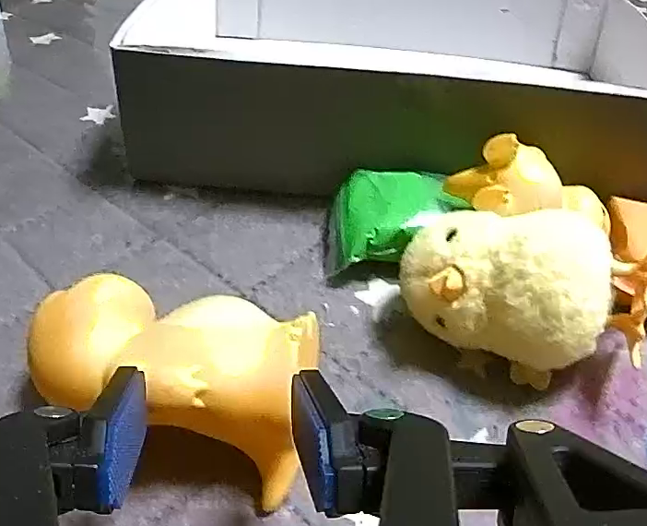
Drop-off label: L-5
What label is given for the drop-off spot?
The drop-off label is L-5.
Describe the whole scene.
Several toys and a shiny green item lie on a grey quilted surface, with an open box behind them. A smooth orange toy is near the gripper's jaws on the left, and a fluffy pale yellow chick toy lies on the right. Small white stars are scattered on the surface, and there is a pinkish-purple patch at the lower right.
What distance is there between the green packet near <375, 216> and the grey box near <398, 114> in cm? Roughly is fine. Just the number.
5
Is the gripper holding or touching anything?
The jaws are open in front of a smooth orange toy, but it isn't clear that they are touching it.
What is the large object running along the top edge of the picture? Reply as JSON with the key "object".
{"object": "open box"}
